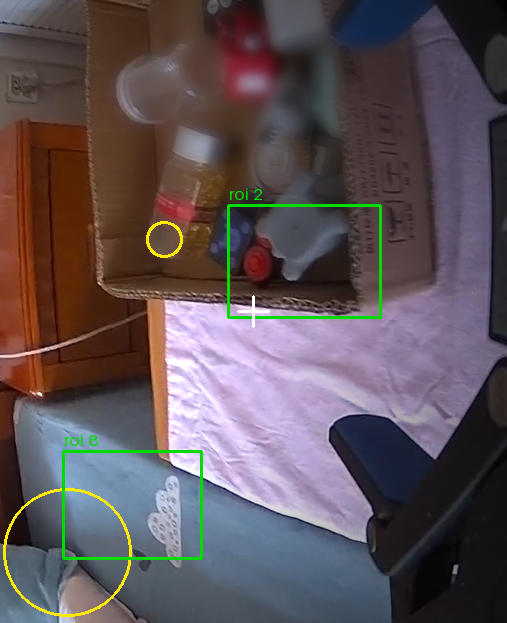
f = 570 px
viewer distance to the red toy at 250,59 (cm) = 30.2
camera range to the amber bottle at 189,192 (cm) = 36.1
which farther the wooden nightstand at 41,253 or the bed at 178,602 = wooden nightstand
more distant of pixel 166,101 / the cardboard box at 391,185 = pixel 166,101
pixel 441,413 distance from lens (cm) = 30.6
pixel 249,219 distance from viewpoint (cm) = 31.9
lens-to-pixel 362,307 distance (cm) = 24.9
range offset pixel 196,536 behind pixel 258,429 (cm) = 22.3
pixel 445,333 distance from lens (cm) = 30.0
